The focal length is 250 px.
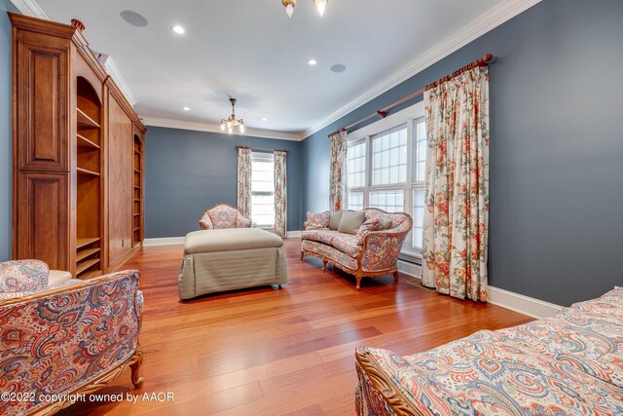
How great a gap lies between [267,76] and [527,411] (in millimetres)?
4087

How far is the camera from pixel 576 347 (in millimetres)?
902

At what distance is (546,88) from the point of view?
2100 millimetres

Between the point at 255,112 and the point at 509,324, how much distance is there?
5.09m

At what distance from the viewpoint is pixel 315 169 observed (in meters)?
6.10

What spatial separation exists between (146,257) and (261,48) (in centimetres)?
387

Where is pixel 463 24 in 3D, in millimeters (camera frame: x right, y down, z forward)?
(1604, -1927, 2602)

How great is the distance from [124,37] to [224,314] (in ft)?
10.6

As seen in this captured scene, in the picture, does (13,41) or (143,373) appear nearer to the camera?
(143,373)

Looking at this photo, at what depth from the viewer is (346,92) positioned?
4203mm

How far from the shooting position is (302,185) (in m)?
6.86

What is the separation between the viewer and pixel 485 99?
8.24ft

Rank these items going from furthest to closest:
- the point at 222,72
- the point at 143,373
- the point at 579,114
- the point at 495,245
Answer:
the point at 222,72, the point at 495,245, the point at 579,114, the point at 143,373

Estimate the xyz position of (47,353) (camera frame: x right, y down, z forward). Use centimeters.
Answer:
(-94, 51, 88)

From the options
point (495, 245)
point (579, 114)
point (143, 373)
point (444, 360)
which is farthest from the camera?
point (495, 245)

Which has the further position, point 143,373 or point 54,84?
point 54,84

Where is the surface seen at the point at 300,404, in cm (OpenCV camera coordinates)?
(-6, 98, 124)

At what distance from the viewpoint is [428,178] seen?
9.91ft

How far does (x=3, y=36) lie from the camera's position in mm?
1884

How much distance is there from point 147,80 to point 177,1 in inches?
77.9

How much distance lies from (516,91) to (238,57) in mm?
3107

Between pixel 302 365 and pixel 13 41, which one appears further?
pixel 13 41

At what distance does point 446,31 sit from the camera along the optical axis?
271cm
